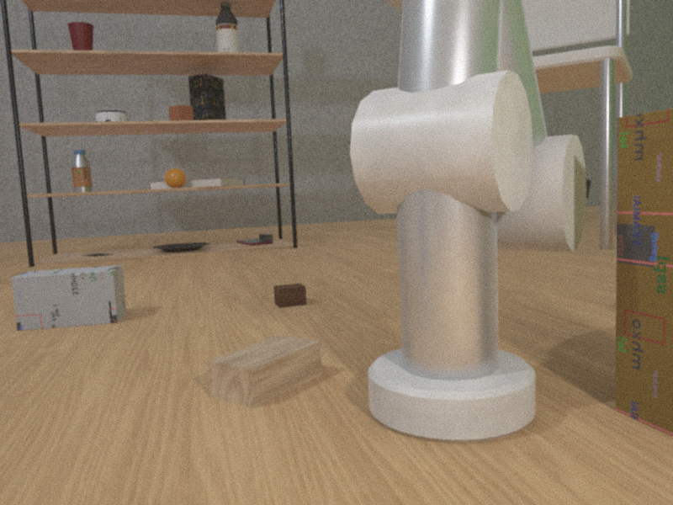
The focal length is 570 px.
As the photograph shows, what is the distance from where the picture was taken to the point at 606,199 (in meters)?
1.308

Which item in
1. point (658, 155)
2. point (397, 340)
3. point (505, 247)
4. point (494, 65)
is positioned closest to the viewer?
point (658, 155)

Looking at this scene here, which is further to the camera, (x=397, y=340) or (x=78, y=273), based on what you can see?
(x=78, y=273)

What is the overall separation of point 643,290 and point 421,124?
7.35 inches

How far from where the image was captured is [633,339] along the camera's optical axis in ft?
1.294

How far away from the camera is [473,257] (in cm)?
38.6

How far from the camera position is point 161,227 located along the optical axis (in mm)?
2710

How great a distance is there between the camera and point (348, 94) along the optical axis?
9.432ft

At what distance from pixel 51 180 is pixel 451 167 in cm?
260.8

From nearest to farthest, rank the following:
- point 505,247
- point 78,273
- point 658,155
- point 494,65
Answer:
point 658,155 < point 494,65 < point 505,247 < point 78,273

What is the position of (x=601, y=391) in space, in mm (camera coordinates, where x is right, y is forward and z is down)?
(212, 454, 111)

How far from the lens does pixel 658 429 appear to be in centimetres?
38.1

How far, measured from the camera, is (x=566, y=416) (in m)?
0.411

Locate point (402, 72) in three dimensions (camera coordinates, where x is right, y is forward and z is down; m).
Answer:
(0.047, 0.404, -0.128)

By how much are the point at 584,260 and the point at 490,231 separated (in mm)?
878

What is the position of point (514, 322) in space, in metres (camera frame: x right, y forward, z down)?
(0.215, 0.687, 0.085)

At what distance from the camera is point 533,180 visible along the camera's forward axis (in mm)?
429

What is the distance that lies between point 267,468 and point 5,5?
5.110 ft

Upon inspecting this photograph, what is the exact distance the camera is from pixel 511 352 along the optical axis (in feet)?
1.869

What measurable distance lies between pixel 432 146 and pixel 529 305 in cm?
47.7

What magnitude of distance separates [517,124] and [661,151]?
0.296ft

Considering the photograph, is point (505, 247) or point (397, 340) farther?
point (397, 340)

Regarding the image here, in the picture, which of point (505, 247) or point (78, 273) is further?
point (78, 273)
